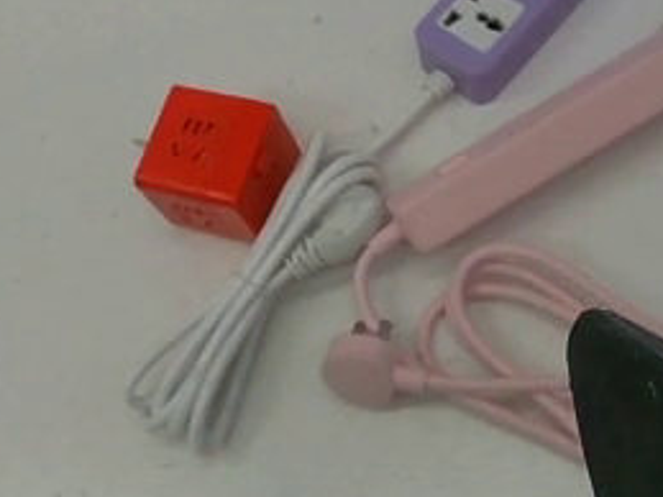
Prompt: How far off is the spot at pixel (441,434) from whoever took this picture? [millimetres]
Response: Close to 482 mm.

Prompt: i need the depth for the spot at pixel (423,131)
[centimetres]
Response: The depth is 54.2 cm.

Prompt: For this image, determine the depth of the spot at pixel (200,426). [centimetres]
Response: It's roughly 47.8 cm from the lens.

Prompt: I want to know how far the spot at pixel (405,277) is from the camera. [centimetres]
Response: Looks like 51.4 cm.

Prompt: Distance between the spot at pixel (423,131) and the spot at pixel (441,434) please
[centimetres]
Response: About 16.1 cm, straight-line.

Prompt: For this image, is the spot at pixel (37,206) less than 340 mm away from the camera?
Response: no

